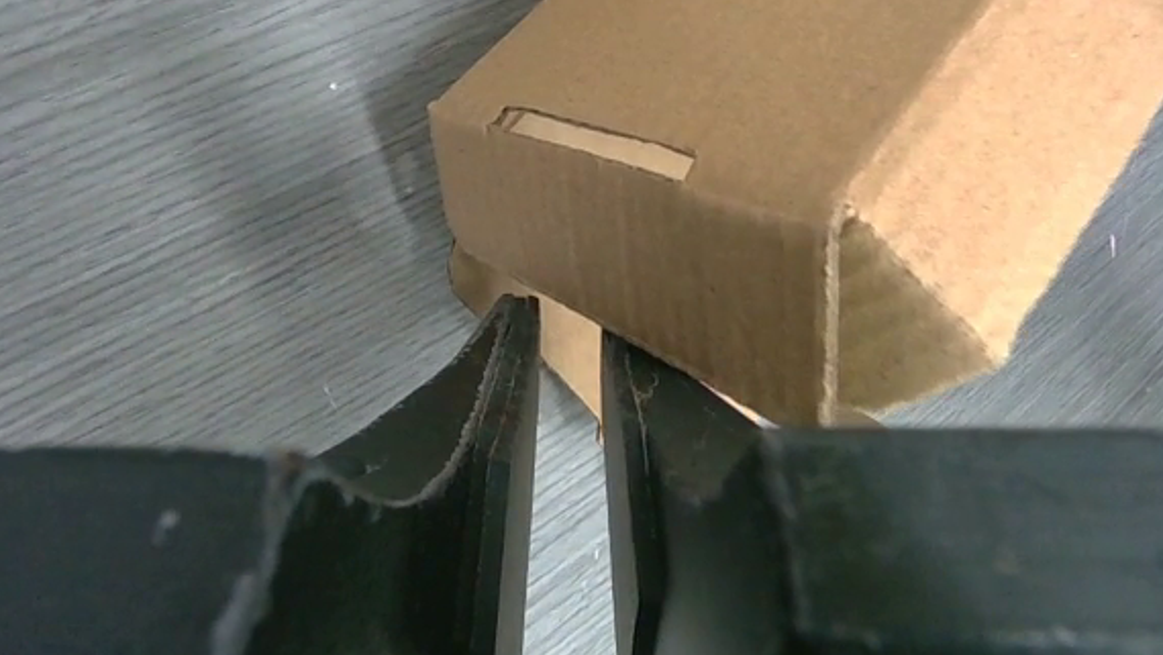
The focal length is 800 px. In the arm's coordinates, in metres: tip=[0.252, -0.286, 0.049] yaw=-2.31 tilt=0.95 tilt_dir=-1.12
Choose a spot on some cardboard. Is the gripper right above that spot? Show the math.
Cardboard: at (802, 139)
Spot straight below the gripper: (567, 318)
Error right in the picture ~ -0.005 m (measured in the arm's xy plane; from this camera angle, the point appears right of the landing spot)
Error up in the picture ~ 0.028 m
Picture right, in the arm's axes = (cos(yaw), sin(yaw)) = (cos(-2.31), sin(-2.31)) = (-0.674, -0.739)
Picture up, in the arm's axes = (-sin(yaw), cos(yaw)) = (0.739, -0.674)
Move = error right * picture right + error up * picture up = -0.005 * (-0.674, -0.739) + 0.028 * (0.739, -0.674) = (0.024, -0.015) m
Goal = tip + move = (0.252, -0.286) + (0.024, -0.015) = (0.276, -0.301) m
Distance to move = sqrt(0.024**2 + (-0.015)**2) = 0.028 m
Lined up (within 0.02 m)? 0.028 >= 0.02, so no
